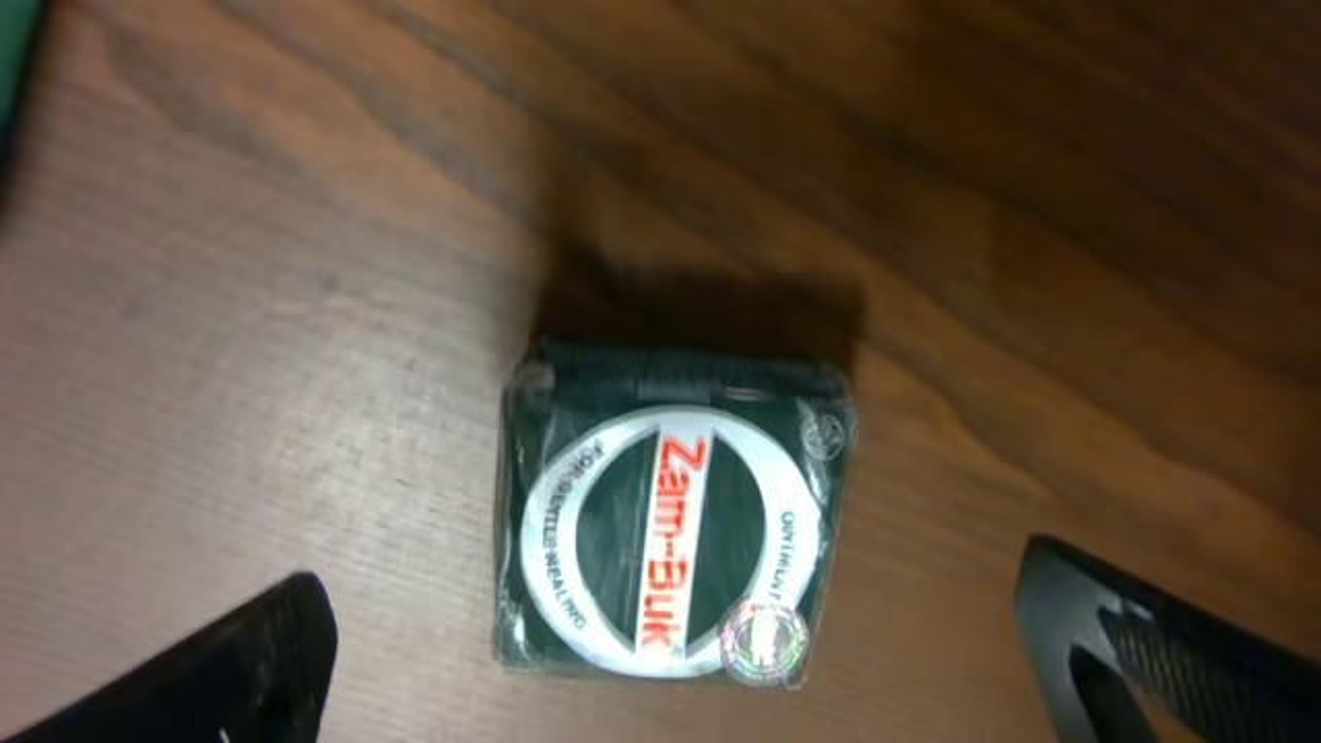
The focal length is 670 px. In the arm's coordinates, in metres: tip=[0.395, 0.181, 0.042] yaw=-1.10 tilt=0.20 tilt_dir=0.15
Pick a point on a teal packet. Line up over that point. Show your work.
Teal packet: at (675, 450)
Where the gripper would land: (645, 533)
Offset right in the image ≈ 0.005 m
Offset up in the image ≈ 0.015 m
Image right, in the arm's axes = (cos(yaw), sin(yaw)) = (cos(-1.10), sin(-1.10)) = (0.454, -0.891)
Image up, in the arm's axes = (-sin(yaw), cos(yaw)) = (0.891, 0.454)
Move = offset right × image right + offset up × image up = 0.005 × (0.454, -0.891) + 0.015 × (0.891, 0.454) = (0.016, 0.002) m
Target = tip + move = (0.395, 0.181) + (0.016, 0.002) = (0.411, 0.183) m
Distance to move = √(0.016² + 0.002²) = 0.016 m
Lined up to begin with (within 0.02 m)? 0.016 < 0.02, so yes
